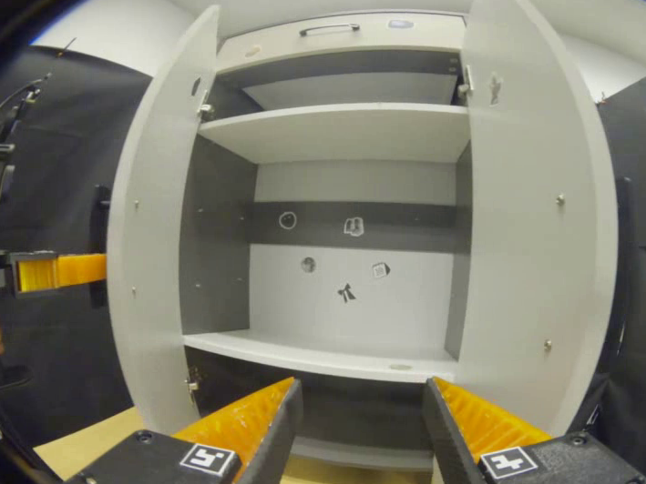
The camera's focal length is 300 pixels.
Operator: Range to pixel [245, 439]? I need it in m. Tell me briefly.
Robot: About 0.083 m from the camera.
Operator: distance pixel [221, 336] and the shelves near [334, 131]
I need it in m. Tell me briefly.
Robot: Looks like 0.477 m.
